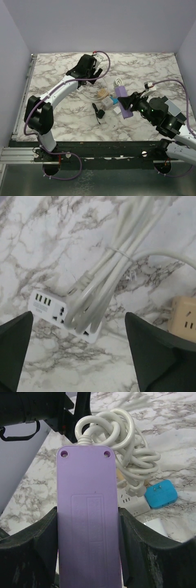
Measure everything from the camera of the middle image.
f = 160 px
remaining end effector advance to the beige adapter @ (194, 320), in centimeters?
2.7 cm
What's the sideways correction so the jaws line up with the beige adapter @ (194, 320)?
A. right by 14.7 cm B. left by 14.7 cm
A.
